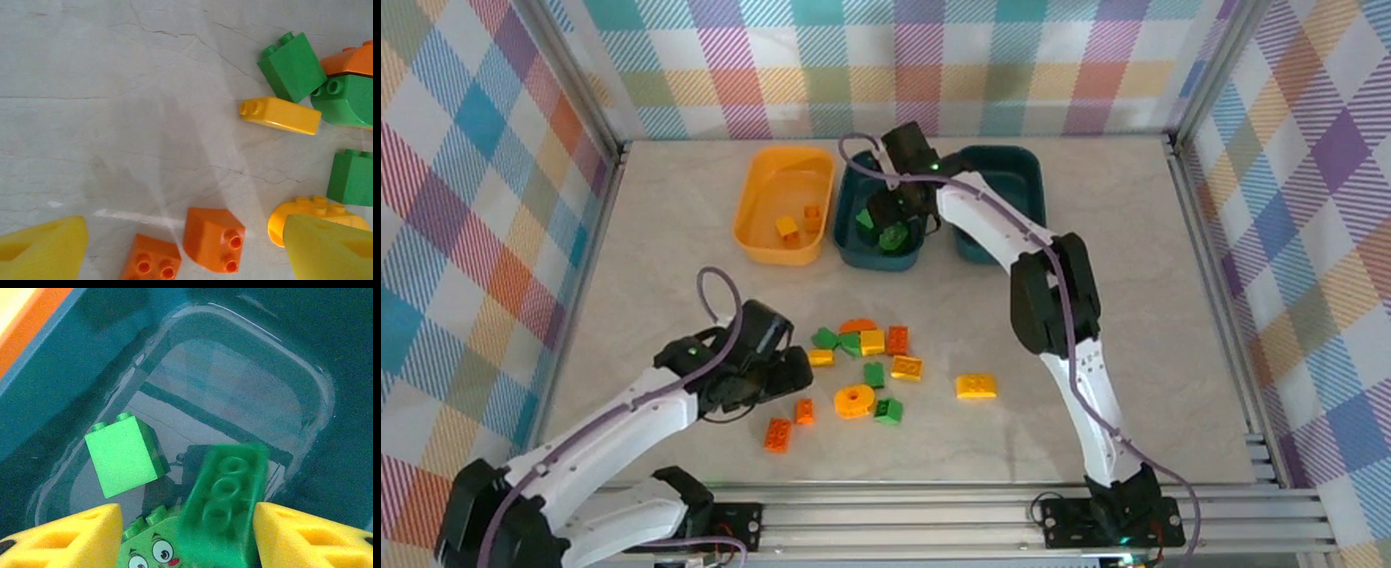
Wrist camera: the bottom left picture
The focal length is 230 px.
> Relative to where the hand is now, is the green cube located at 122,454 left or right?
I'd say left.
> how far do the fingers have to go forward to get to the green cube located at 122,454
Around 4.1 centimeters to go.
